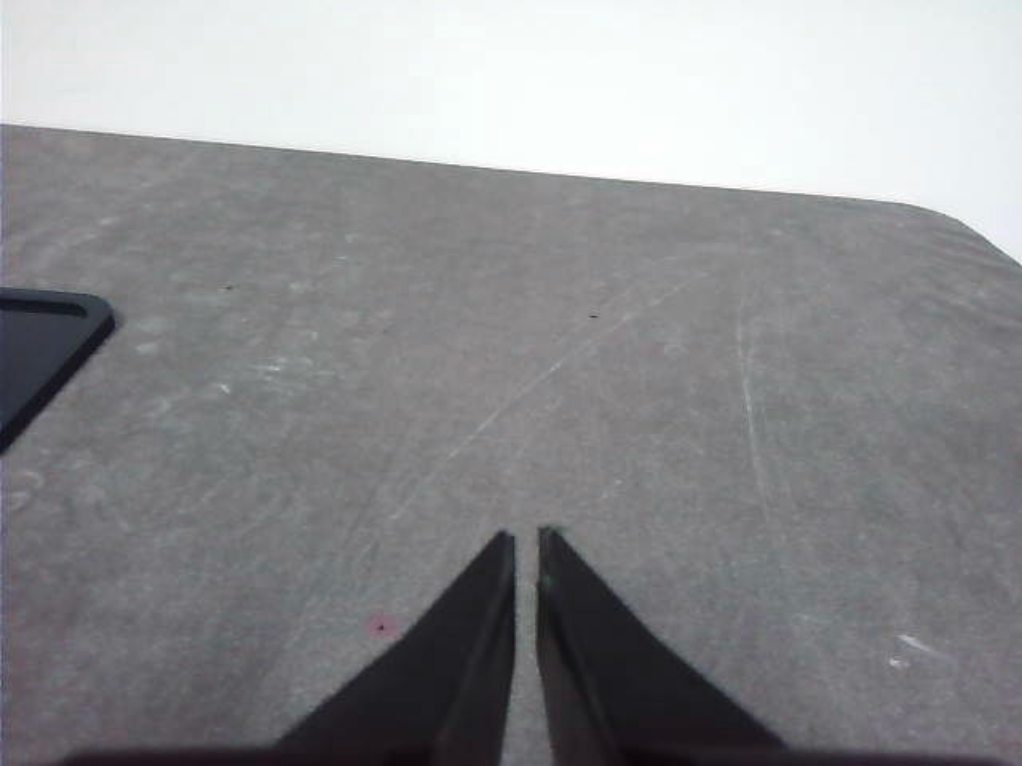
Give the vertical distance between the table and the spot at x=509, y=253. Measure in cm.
around 0.0 centimetres

